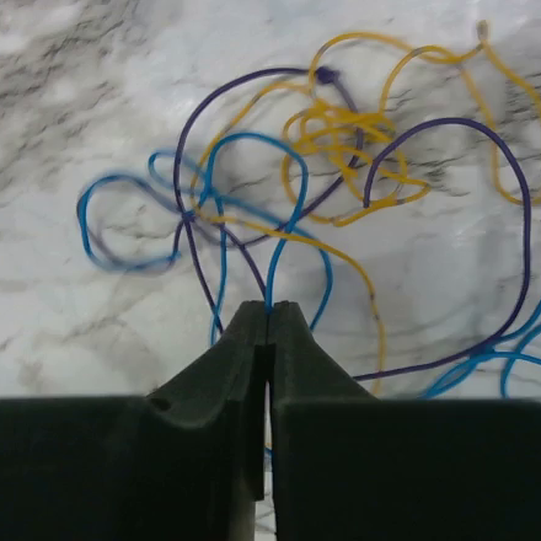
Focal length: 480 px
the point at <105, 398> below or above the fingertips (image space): below
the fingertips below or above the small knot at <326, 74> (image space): below
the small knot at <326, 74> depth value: 153mm
